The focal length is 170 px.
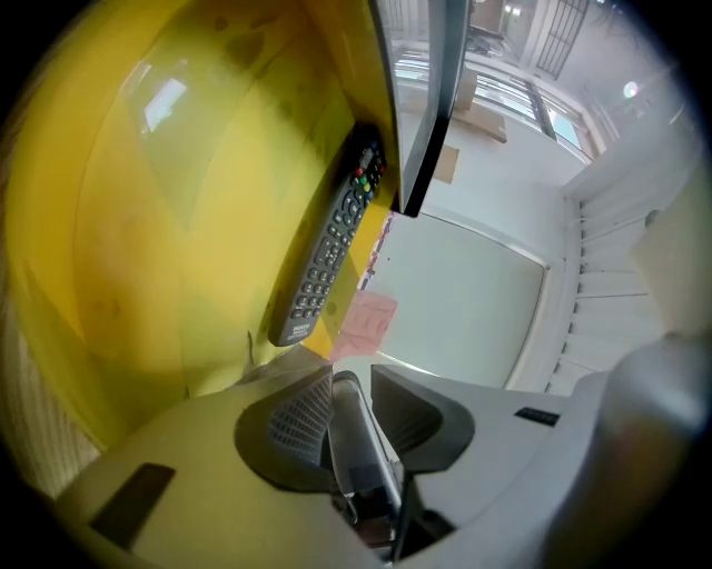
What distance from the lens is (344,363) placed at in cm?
183.9

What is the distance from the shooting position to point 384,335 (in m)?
1.76

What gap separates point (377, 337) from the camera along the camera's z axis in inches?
64.11

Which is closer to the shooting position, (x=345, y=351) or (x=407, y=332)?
(x=345, y=351)

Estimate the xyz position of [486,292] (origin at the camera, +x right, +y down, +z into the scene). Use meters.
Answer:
(1.447, 0.105, 1.538)

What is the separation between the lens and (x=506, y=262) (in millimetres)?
1504

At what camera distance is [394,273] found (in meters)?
1.80

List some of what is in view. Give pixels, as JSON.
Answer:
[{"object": "remote", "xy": [332, 242]}, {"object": "container", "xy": [134, 222]}]

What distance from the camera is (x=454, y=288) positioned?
1.63 m

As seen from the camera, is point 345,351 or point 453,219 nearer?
point 345,351

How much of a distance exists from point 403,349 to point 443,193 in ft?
5.72

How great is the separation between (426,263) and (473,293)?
0.61 meters

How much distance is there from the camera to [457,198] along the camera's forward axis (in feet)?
5.00

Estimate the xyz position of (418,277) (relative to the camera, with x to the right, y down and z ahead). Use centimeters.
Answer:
(70.8, -6.3, 173.4)

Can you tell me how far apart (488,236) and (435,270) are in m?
0.77

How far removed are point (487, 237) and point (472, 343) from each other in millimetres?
1208

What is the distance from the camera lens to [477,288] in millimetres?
1568
